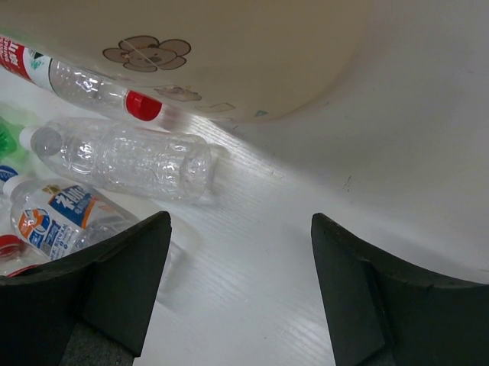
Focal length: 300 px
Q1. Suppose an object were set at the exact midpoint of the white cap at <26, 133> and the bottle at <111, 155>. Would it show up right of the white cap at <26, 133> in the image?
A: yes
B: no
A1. A: yes

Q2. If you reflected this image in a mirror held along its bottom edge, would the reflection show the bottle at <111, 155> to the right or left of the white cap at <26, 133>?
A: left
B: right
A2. B: right

